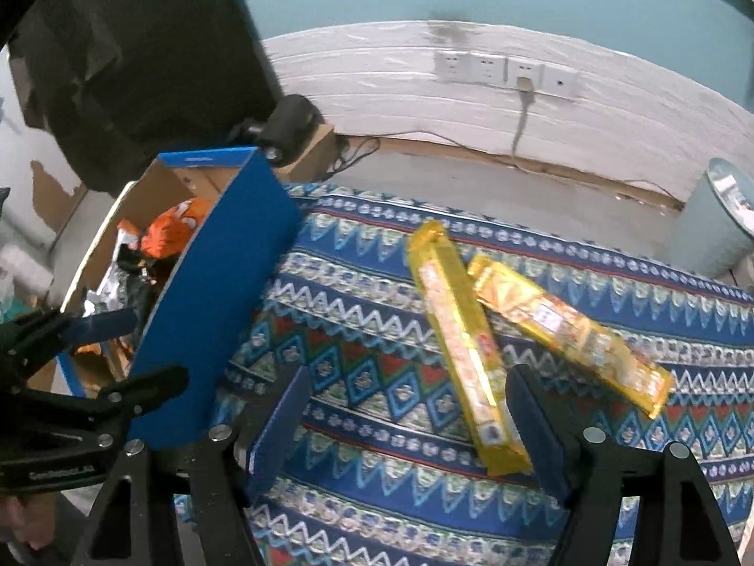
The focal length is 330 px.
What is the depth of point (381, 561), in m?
0.191
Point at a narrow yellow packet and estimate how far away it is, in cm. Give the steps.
Location: (456, 317)
Endpoints: (444, 358), (494, 339)
Size in pixels = sqrt((494 - 444)**2 + (358 - 339)**2) = 53 px
True size ~ 4.2 cm
Distance = focal length * true size / size in pixels = 330 * 4.2 / 53 = 26.2 cm
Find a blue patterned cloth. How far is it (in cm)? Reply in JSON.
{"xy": [383, 521], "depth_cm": 21.4}
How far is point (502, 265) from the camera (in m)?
0.273
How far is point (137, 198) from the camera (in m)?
0.311
